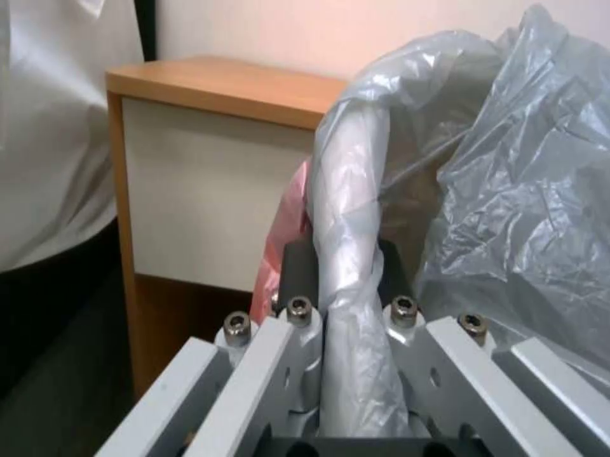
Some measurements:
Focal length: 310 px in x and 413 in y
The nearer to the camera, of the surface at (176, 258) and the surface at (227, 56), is the surface at (176, 258).
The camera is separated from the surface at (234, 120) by 279 millimeters.
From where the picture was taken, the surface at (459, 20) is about 531 millimeters away.
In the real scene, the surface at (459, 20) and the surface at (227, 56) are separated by 413 millimeters, point to point.
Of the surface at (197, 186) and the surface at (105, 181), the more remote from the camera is the surface at (105, 181).
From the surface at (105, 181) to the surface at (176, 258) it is 132 millimeters.
